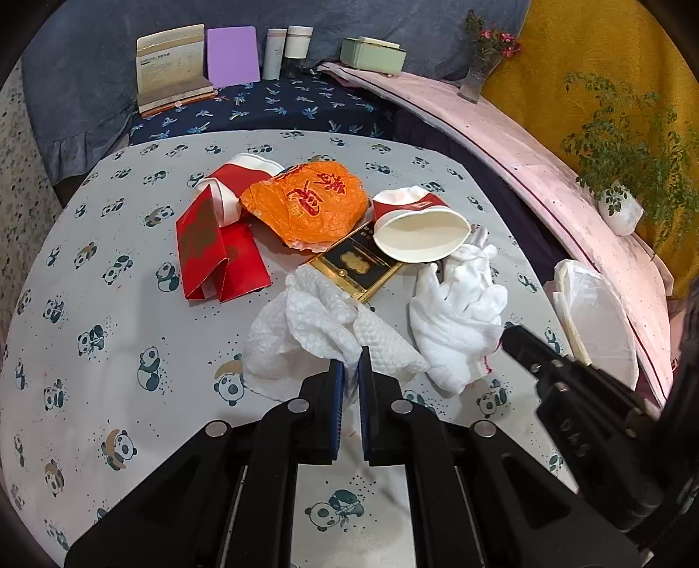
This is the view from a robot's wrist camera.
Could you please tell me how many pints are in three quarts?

6 pints

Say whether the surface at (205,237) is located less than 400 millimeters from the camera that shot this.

yes

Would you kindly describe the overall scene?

A black gripper reaches over a pale table covering printed with pandas, where used cups, crumpled wrapping, white tissue, a white glove and a red paper item are gathered. Behind it are a dark patterned surface with a few items and a pink-covered surface with plants, set against grey and mustard-yellow fabric.

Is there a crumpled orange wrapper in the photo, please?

Yes, there is.

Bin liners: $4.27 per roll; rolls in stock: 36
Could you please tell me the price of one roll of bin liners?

$4.27 per roll

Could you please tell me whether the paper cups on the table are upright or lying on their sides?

The paper cups are lying on their sides.

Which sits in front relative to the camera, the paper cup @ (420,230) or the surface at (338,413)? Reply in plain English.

Closer: the surface at (338,413)

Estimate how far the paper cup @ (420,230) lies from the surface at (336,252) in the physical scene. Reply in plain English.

About 75 millimeters.

